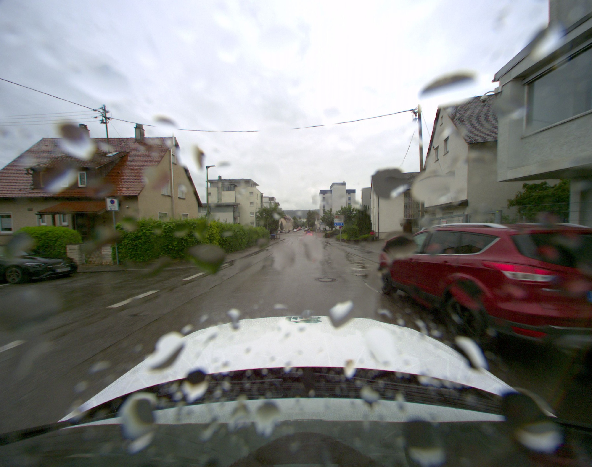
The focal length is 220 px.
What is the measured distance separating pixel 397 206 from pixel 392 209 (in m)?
0.71

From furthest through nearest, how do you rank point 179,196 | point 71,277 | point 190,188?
point 190,188 → point 179,196 → point 71,277

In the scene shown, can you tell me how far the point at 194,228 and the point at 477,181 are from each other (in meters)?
17.5

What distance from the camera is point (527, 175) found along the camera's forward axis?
24.7ft

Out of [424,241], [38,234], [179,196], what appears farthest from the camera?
[179,196]

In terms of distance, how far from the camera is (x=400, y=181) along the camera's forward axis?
31.9m

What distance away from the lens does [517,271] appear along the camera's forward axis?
2465 mm

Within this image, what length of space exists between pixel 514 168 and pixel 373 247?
12.7m

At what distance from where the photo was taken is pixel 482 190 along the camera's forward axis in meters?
13.7

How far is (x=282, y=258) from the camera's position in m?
14.0

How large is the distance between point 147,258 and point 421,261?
501 inches

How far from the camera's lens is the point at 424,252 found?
409 centimetres

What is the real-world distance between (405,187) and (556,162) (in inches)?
960

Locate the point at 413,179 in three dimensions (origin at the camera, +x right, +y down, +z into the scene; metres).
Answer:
(16.36, -7.43, 31.86)

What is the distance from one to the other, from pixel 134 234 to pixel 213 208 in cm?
4337

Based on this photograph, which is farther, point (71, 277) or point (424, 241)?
point (71, 277)

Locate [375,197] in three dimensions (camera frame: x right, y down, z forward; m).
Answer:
(10.96, -4.97, 32.12)

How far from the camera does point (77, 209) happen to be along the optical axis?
12.9 meters

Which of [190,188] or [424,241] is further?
[190,188]

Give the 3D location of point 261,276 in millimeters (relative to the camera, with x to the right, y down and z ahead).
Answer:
(-1442, 1613, 8225)

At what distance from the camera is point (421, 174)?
12.3 m

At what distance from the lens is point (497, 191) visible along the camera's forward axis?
44.2 ft

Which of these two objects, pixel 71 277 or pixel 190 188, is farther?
pixel 190 188
